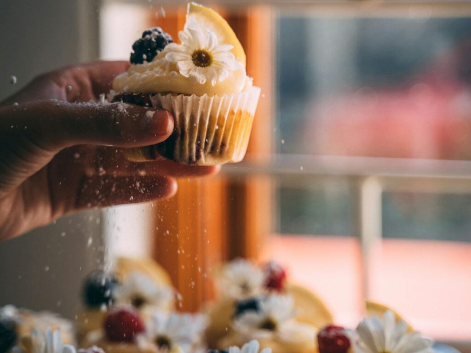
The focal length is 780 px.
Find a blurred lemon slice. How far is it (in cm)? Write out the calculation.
Position in the image: (143, 269)
Edge pixels: (116, 262), (169, 276)
Size in the image = √((169 - 116)² + (276 - 262)²) = 55 px
Actual size ≈ 3.4 cm
Distance from the camera = focal length · actual size / size in the image = 780 · 3.4 / 55 = 48.2 cm
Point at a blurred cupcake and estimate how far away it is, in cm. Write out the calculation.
Position in the image: (193, 90)
Edge pixels: (188, 5), (213, 163)
Size in the image = √((213 - 188)² + (163 - 5)²) = 160 px
Actual size ≈ 7.1 cm
Distance from the camera = focal length · actual size / size in the image = 780 · 7.1 / 160 = 34.6 cm
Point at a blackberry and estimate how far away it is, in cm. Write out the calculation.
Position in the image: (150, 45)
Edge pixels: (130, 61), (165, 32)
Size in the image = √((165 - 130)² + (61 - 32)²) = 45 px
Actual size ≈ 2.1 cm
Distance from the camera = focal length · actual size / size in the image = 780 · 2.1 / 45 = 36.4 cm
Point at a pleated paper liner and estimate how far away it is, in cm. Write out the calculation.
Position in the image: (203, 129)
Edge pixels: (123, 152), (254, 113)
Size in the image = √((254 - 123)² + (152 - 113)²) = 137 px
Actual size ≈ 6.1 cm
Distance from the camera = focal length · actual size / size in the image = 780 · 6.1 / 137 = 34.7 cm
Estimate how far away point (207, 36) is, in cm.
33.4
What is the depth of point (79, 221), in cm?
42.8
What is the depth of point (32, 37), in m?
0.472
